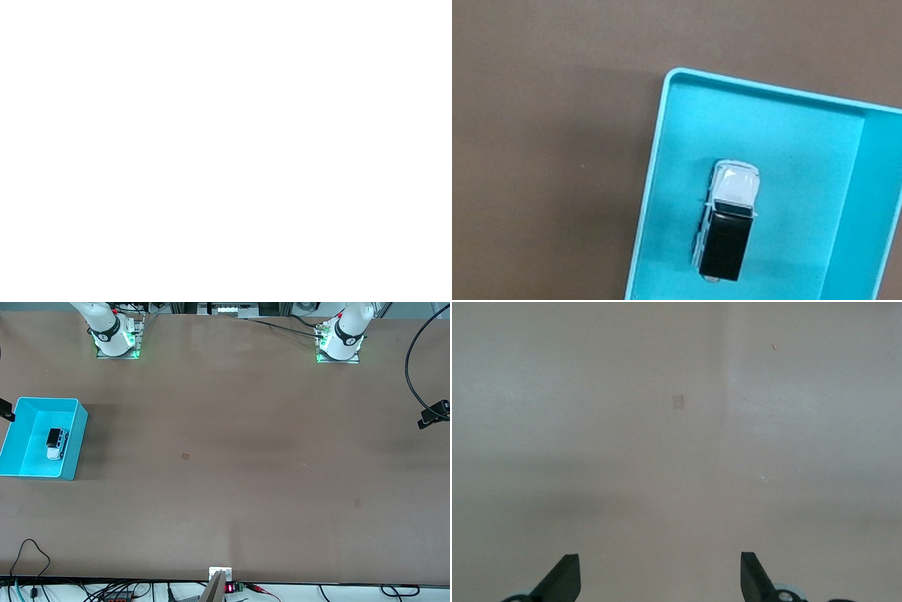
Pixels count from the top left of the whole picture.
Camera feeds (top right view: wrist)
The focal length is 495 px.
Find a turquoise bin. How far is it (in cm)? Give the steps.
Pixel: (882, 218)
Edges: (639, 225), (882, 272)
Size in pixels = sqrt((882 - 639)^2 + (272 - 225)^2) = 248 px
Actual size: about 25.9 cm
Distance = focal length * actual size / size in pixels = 495 * 25.9 / 248 = 51.7 cm
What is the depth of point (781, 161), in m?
0.557
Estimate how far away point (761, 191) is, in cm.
56.3
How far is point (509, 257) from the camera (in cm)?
56.7
